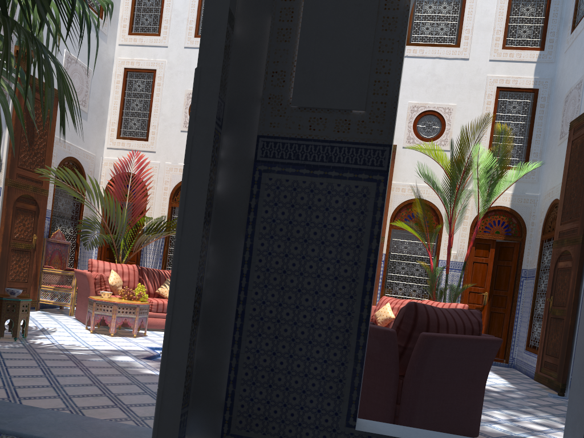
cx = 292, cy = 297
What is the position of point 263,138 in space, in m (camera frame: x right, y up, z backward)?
(-0.10, 0.56, -1.76)

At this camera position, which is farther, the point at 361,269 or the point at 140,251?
the point at 140,251

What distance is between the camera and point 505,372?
5597 mm

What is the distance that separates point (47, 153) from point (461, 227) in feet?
16.1

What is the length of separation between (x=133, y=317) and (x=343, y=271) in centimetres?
340

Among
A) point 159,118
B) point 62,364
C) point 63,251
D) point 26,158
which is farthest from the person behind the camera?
point 159,118

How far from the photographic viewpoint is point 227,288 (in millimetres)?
1797

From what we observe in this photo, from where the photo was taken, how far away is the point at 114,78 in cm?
687

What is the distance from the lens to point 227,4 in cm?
148

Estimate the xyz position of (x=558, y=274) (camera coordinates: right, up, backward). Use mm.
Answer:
(2458, 221, -4616)

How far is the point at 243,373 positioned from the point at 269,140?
32.5 inches

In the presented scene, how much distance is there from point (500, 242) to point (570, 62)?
2.05 meters

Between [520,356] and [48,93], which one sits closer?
[48,93]

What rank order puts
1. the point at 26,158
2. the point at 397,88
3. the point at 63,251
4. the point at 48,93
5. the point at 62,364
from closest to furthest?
the point at 397,88, the point at 48,93, the point at 62,364, the point at 26,158, the point at 63,251

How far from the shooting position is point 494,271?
614 centimetres

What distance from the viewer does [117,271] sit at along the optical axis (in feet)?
18.0

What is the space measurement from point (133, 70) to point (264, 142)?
6033 millimetres

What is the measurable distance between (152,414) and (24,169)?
4.22 m

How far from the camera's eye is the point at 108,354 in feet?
12.1

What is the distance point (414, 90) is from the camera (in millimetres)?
6149

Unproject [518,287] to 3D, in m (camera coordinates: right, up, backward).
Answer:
(2.70, 0.13, -5.95)

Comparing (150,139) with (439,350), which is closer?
(439,350)

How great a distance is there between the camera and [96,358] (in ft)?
11.4
